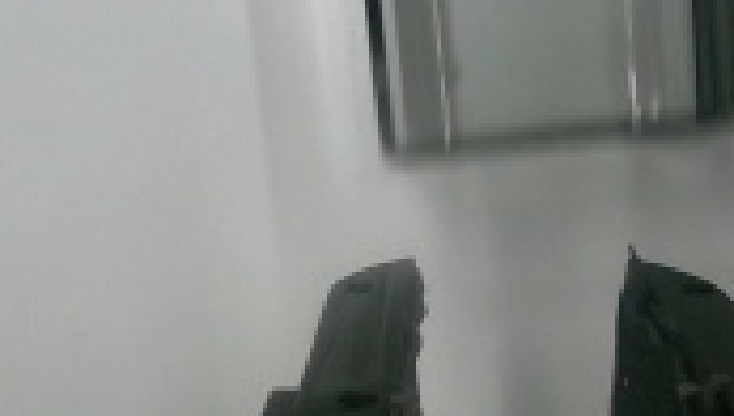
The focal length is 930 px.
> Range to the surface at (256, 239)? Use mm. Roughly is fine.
182 mm from the camera.
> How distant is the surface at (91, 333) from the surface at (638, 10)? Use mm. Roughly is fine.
~124 mm
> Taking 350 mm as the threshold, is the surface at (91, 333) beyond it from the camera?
nope
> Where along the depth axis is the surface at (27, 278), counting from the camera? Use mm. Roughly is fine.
I'd estimate 183 mm.
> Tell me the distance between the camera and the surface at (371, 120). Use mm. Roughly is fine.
Maybe 181 mm.
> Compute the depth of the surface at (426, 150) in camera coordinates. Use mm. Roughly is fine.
Maybe 181 mm.
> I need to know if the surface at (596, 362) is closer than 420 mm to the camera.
yep
